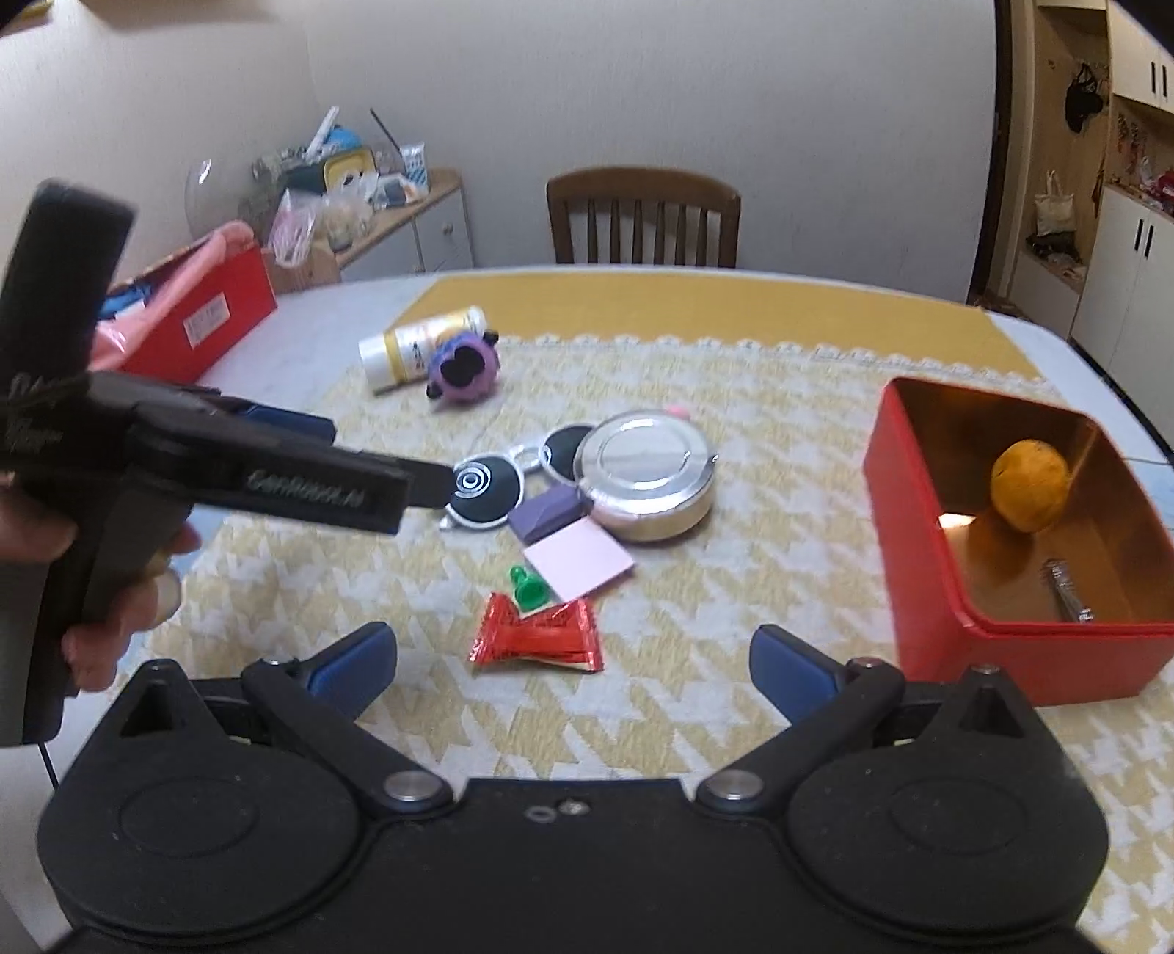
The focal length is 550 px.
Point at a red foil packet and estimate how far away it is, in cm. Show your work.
Pixel: (560, 634)
Endpoints: (479, 628), (598, 635)
Size in pixels = √((598 - 479)² + (635 - 628)²) = 119 px
Real size ≈ 5.3 cm
Distance = focal length · real size / size in pixels = 550 · 5.3 / 119 = 24.5 cm
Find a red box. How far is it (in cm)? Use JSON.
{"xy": [935, 435], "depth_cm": 30.1}
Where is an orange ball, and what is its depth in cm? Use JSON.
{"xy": [1029, 478], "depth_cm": 22.8}
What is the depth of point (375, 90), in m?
0.961
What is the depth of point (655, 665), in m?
0.236
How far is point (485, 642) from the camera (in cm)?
23.4
